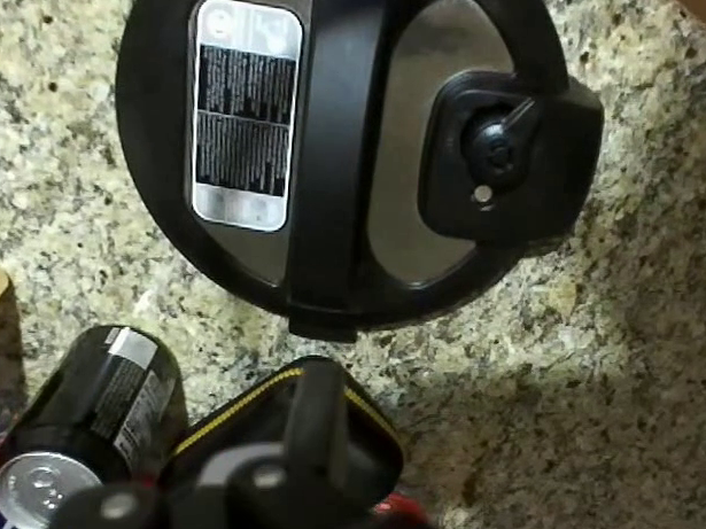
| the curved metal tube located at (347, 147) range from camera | not in this picture |
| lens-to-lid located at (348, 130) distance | 394 millimetres |
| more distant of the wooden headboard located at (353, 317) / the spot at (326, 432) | no wooden headboard visible |
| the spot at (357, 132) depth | 395 millimetres |
